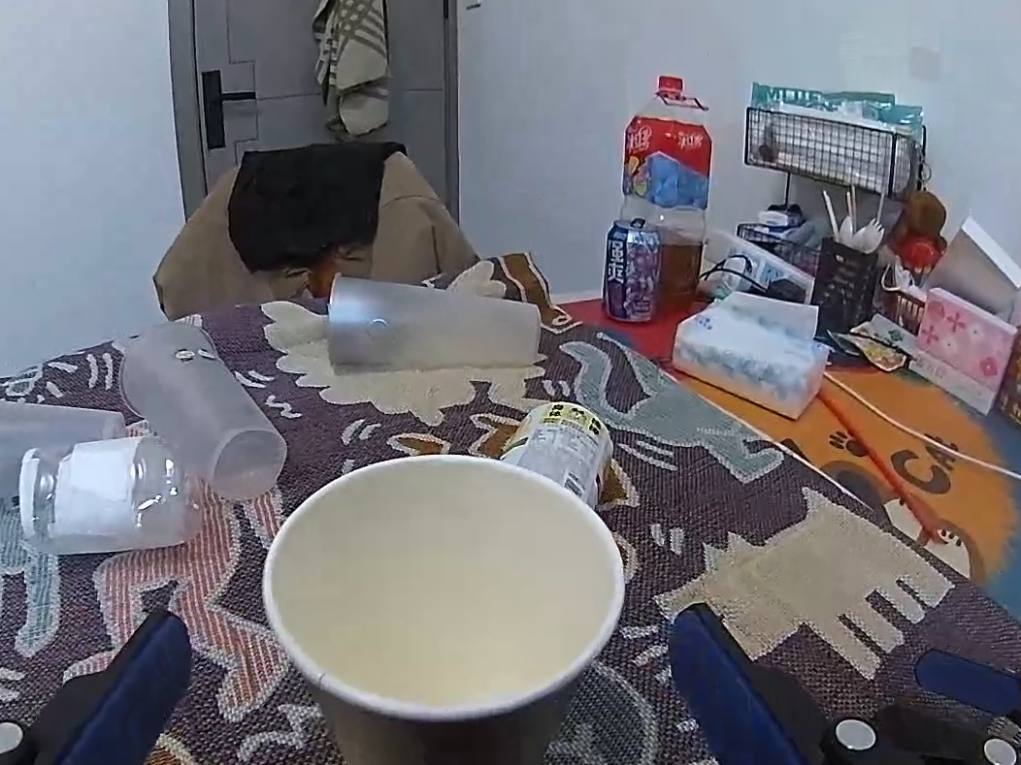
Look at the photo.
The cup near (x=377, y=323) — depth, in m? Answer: I'd estimate 0.513 meters.
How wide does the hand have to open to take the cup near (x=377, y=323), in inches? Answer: About 2.9 inches across.
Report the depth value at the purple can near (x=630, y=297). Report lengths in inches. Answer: Looks like 25.3 inches.
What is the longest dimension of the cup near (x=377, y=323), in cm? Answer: Around 19.2 centimeters, longest side.
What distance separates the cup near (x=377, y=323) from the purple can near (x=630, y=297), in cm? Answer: Best guess: 31.3 centimeters.
